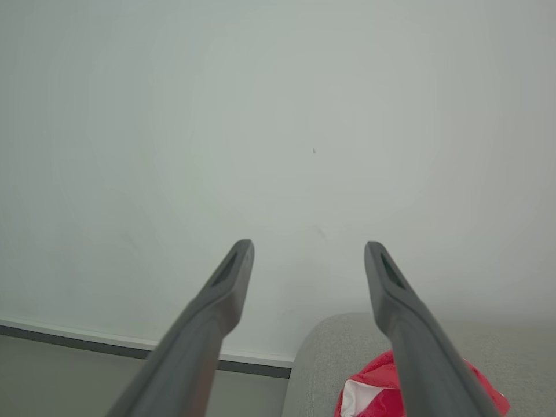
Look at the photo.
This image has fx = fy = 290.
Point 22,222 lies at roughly 72.2 centimetres from the camera.
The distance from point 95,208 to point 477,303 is 87.1 centimetres.
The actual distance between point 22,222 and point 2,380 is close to 41.8 centimetres.
